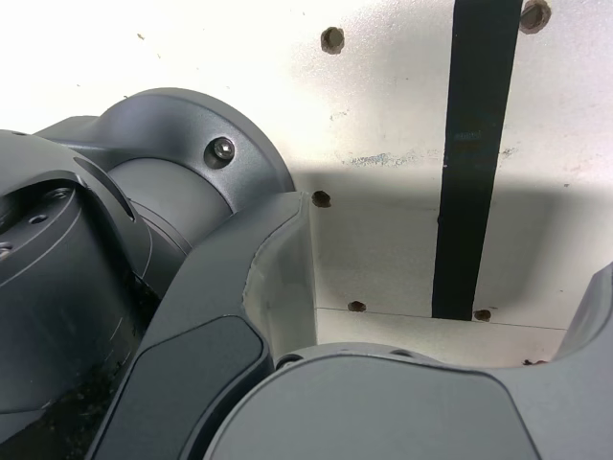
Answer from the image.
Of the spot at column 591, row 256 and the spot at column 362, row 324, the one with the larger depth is the spot at column 362, row 324.
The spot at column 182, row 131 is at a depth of 154 mm.
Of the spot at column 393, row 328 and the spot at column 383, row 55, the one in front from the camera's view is the spot at column 383, row 55.
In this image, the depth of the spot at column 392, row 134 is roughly 149 mm.
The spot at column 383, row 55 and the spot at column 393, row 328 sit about 144 mm from each other.
